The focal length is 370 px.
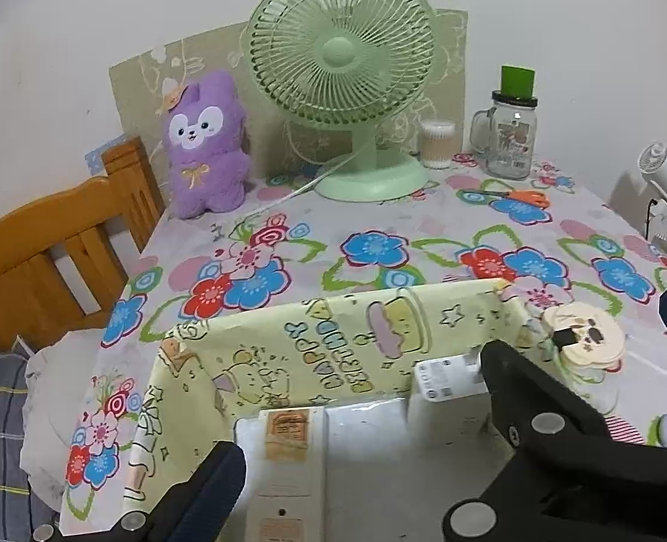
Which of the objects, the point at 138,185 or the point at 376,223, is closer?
the point at 376,223

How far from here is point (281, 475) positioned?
7.02 inches

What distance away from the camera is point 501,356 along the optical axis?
0.091m

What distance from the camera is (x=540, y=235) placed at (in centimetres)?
38.8

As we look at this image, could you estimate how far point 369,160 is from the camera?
519mm

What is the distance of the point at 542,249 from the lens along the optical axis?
364 millimetres

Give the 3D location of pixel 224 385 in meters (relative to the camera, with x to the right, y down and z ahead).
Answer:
(-0.069, 0.068, 0.211)

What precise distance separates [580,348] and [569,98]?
605 mm

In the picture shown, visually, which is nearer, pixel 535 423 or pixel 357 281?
pixel 535 423

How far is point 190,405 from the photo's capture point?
181mm

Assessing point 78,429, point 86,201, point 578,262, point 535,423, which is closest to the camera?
point 535,423

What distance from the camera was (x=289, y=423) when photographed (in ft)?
0.674

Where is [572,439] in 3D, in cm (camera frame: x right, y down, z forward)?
(4.3, 2.9, 5.0)

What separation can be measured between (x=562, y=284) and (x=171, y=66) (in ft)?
2.070

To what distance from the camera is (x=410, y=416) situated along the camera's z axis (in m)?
0.199

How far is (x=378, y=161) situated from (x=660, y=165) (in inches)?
22.62

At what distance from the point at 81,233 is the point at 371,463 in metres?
0.668

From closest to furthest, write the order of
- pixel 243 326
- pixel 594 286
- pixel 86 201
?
pixel 243 326 < pixel 594 286 < pixel 86 201

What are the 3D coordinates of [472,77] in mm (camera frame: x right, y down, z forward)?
(227, -359, 554)

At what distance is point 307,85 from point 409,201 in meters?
0.206

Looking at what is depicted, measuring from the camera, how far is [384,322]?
191 mm

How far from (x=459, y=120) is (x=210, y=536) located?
682 millimetres
